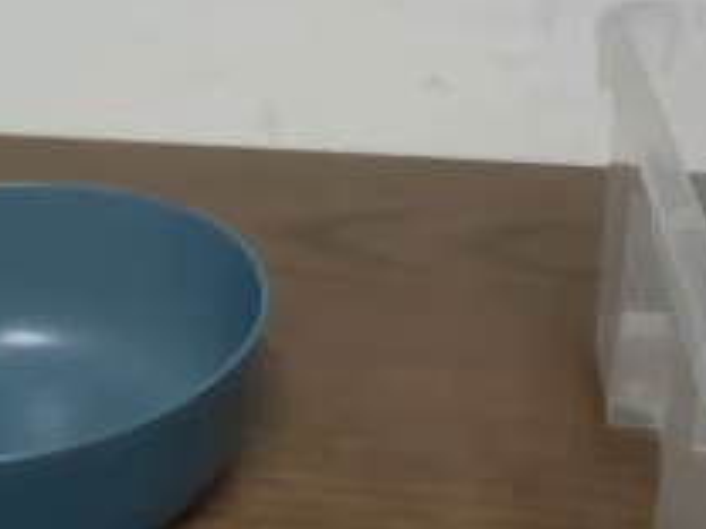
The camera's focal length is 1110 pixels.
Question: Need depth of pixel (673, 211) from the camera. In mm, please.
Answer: 257 millimeters.

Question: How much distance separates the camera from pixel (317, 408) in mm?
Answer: 405 millimeters.

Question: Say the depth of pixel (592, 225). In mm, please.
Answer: 543 millimeters.

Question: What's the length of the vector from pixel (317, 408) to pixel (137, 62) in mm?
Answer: 267 millimeters.

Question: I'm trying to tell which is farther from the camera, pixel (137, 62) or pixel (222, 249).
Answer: Pixel (137, 62).

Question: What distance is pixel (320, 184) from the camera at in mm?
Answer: 575 millimeters.

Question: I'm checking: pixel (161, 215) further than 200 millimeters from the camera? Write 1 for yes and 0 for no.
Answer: 1

